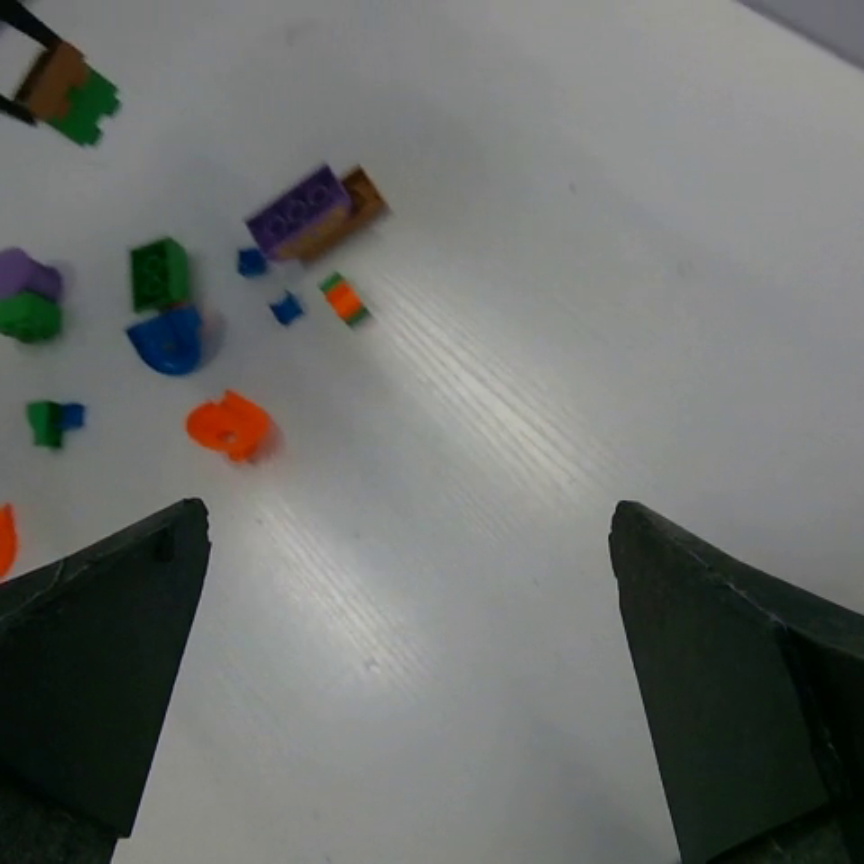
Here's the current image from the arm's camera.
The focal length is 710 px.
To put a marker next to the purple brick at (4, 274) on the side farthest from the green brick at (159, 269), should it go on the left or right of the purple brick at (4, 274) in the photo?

left

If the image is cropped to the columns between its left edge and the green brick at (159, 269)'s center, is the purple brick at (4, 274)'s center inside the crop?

yes

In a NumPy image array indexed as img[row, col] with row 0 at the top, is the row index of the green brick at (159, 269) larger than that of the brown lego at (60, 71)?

yes

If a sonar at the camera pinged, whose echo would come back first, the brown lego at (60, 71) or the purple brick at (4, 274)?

the brown lego

